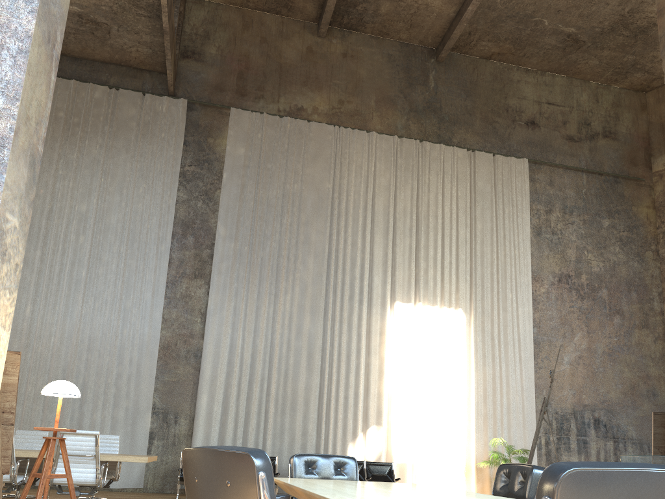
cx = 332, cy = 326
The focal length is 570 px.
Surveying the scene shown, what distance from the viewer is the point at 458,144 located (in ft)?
48.2

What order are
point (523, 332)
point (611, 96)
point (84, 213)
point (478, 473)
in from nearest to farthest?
point (84, 213) → point (478, 473) → point (523, 332) → point (611, 96)

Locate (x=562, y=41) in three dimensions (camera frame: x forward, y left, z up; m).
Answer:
(14.68, -5.92, 7.32)

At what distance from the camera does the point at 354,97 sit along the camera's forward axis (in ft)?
46.9

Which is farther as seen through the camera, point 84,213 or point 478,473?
point 478,473

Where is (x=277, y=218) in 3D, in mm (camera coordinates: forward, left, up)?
(12999, 1250, 2460)

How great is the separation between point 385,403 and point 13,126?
32.9 ft

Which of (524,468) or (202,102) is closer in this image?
(524,468)

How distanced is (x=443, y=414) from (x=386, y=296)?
296cm

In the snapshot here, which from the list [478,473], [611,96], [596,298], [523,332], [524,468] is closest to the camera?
[524,468]

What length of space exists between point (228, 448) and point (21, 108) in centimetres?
295

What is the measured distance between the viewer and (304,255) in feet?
42.4

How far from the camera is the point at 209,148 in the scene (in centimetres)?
1313

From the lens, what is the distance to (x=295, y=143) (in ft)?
44.2

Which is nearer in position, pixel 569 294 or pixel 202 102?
pixel 202 102

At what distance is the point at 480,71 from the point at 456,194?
3830mm

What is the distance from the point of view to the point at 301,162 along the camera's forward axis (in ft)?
44.0

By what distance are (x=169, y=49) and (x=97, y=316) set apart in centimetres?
563

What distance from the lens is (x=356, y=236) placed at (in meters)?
13.3

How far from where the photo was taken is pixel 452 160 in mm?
14363

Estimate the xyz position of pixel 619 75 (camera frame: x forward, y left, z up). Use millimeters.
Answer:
(15822, -7967, 6956)

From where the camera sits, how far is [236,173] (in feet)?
42.6

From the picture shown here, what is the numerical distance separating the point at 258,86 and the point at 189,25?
2180 millimetres
